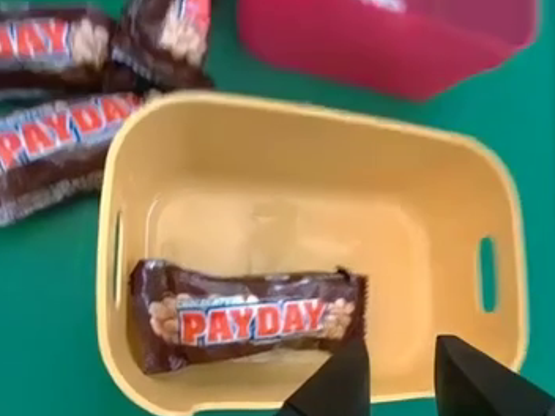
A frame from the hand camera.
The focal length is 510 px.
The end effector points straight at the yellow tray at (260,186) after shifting 48 millimetres left and 16 millimetres up.
